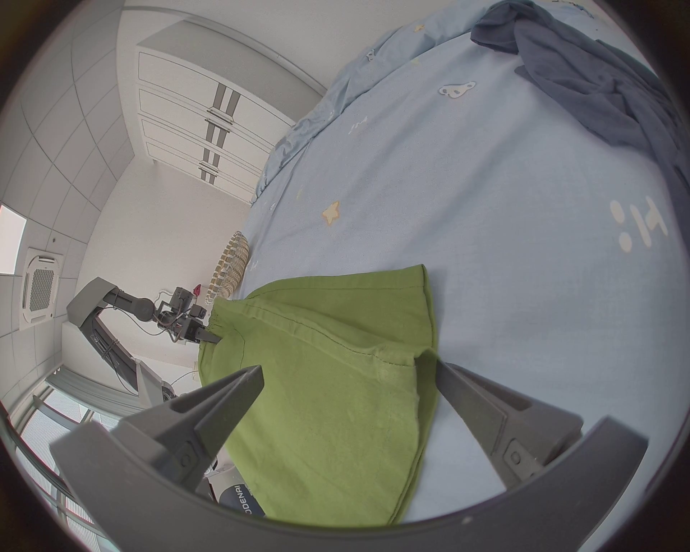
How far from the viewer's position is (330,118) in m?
0.495

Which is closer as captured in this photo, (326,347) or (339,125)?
(326,347)

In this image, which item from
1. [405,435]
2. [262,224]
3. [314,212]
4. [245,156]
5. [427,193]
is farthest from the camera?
[245,156]

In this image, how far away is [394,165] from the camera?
19.1 centimetres

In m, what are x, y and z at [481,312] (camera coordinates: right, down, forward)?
(0.078, 0.020, 0.090)

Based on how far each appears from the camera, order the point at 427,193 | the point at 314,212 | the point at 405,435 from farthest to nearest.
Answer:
the point at 314,212 → the point at 427,193 → the point at 405,435

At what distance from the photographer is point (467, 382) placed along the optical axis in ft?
0.203

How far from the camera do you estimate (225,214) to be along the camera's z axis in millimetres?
2710

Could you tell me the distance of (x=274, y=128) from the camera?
1114mm

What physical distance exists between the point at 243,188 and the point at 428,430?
255.1cm

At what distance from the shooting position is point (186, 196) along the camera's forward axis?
219.4 cm

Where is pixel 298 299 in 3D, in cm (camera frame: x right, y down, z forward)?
(-5.8, 2.8, 22.8)

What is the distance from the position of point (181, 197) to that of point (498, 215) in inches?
142.77

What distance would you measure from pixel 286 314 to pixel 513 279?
192mm

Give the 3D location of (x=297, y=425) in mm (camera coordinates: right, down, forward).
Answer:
(-45, 142, 147)

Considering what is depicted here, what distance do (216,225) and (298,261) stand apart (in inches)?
130.44

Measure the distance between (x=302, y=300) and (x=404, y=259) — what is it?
0.433ft

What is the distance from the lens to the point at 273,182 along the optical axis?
87.9 cm

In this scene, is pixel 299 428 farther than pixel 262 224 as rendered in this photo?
No

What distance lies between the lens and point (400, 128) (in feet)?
0.670

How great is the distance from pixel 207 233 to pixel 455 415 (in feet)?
12.028

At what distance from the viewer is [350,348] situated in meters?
0.115

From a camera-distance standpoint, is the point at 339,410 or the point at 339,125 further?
the point at 339,125
